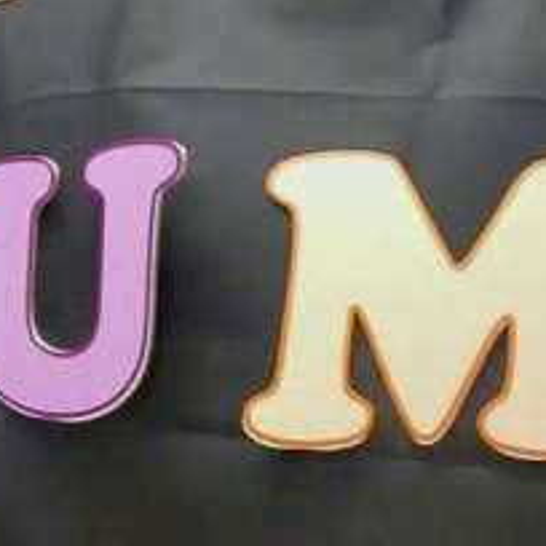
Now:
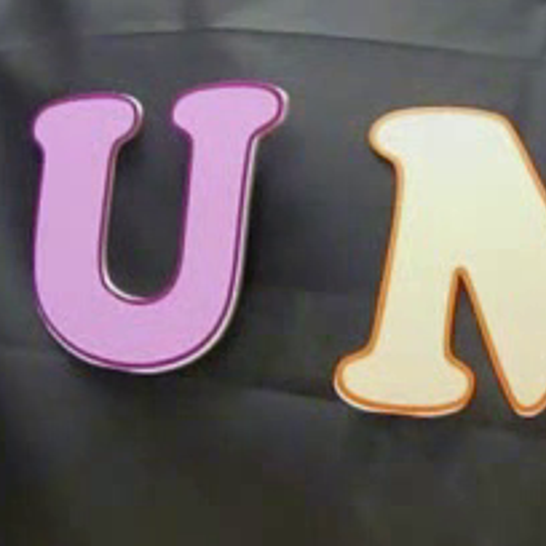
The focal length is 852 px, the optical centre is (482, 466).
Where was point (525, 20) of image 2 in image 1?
[414, 59]
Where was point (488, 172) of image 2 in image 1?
[378, 211]
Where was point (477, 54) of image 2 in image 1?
[368, 96]
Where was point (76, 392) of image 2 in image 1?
[15, 443]
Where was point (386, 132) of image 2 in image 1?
[282, 178]
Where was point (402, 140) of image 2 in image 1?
[296, 185]
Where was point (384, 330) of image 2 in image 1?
[286, 369]
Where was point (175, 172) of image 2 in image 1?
[90, 229]
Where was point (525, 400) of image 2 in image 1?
[424, 429]
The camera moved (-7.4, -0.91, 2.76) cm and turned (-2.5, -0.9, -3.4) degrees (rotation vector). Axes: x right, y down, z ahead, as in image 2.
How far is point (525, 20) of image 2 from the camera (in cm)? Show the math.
In image 1: (414, 59)
Lens distortion: too large to triangulate
Depth by eye: about 75.9 cm
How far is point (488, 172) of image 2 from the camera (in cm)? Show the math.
In image 1: (378, 211)
Lens distortion: too large to triangulate
Depth by eye: about 73.9 cm
